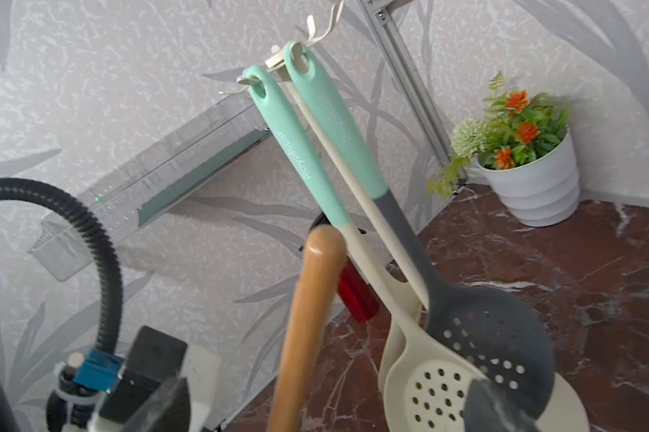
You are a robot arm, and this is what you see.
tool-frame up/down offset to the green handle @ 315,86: up 3 centimetres
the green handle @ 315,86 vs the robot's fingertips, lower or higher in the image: higher
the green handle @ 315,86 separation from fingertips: 17 centimetres
